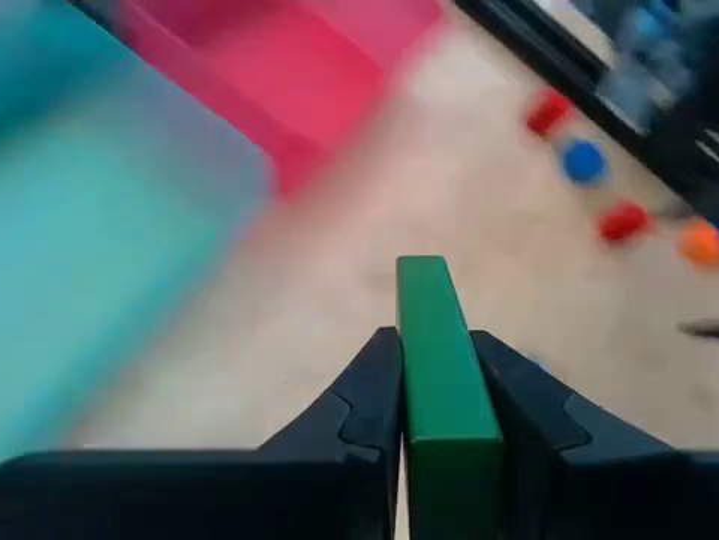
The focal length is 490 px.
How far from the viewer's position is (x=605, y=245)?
399mm

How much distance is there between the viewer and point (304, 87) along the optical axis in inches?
13.28

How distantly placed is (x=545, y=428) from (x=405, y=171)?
0.30 m

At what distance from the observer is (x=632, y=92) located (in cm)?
48.7

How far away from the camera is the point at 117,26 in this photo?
0.24 m

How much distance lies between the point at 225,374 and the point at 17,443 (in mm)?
84

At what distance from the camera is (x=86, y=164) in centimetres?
25.7

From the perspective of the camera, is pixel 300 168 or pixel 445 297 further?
pixel 300 168

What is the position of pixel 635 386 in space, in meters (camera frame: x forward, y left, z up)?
(0.343, -0.204, -0.086)

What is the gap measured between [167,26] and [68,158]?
0.09 meters

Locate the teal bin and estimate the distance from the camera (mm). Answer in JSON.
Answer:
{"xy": [39, 255], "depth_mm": 231}

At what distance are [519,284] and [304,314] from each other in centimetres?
16.2

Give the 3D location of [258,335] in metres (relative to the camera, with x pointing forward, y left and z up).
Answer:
(0.255, 0.052, -0.034)

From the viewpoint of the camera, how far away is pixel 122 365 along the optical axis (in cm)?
22.4

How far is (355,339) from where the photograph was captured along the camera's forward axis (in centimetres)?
27.5

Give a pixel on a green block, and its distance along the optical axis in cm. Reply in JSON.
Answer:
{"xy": [438, 375], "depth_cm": 8.3}

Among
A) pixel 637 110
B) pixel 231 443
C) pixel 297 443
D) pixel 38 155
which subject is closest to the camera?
pixel 297 443

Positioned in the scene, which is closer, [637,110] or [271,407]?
[271,407]

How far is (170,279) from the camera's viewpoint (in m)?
0.25
